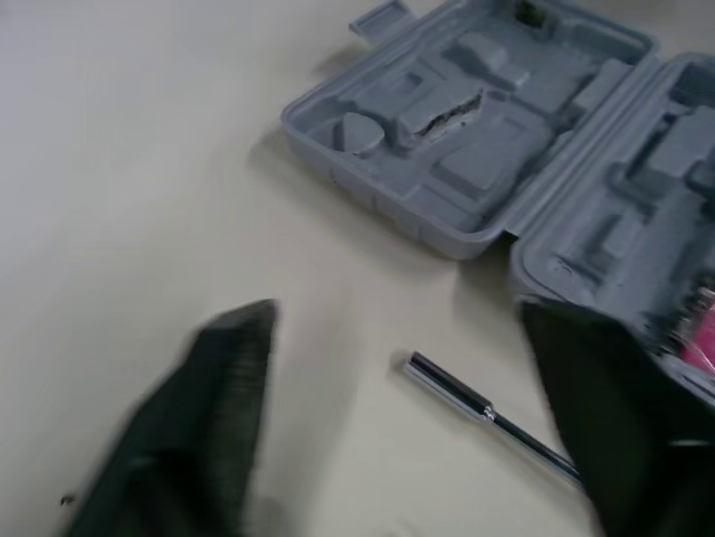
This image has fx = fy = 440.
Q: Depth to the point at <359, 286>, please. Give it in cm. Reply in plain English.
A: I'd say 17.4 cm.
Q: The point at <655, 59> is how far from the point at <675, 214> in cm? Reply in plain English.
A: Straight line: 10.5 cm.
Q: Is the point at <655, 59> in front of the point at <675, 214>, as seen from the camera? Answer yes or no.
A: No.
